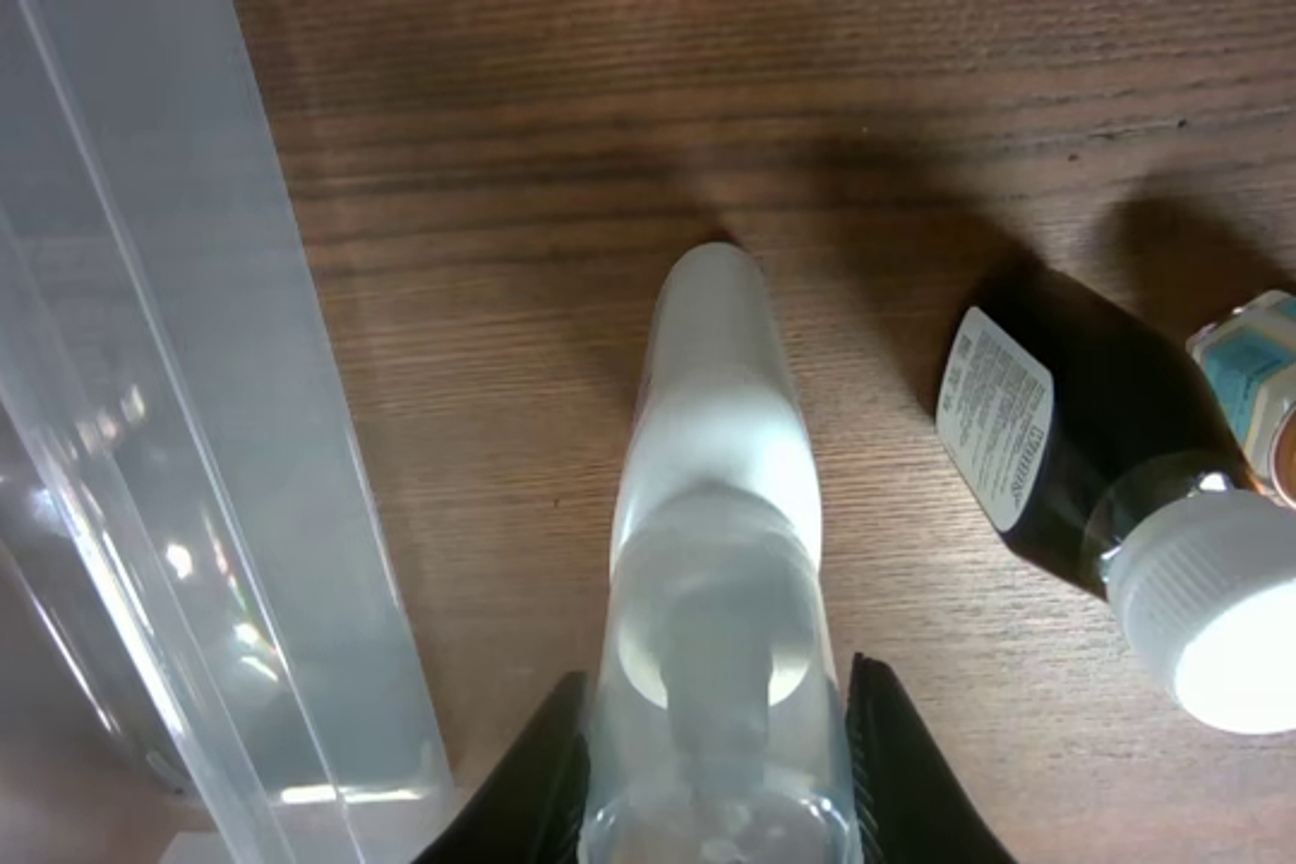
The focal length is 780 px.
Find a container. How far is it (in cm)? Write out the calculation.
Location: (1088, 442)
Edges: (1069, 580), (1233, 439)
Size in pixels = √((1233 − 1069)² + (580 − 439)²) = 216 px
Real size ≈ 3.5 cm
Distance from the camera = focal length × real size ÷ size in pixels = 780 × 3.5 ÷ 216 = 12.6 cm
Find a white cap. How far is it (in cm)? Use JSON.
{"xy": [1258, 615], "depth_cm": 10.0}
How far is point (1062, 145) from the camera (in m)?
0.18
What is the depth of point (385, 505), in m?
0.23
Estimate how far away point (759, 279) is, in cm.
18.5
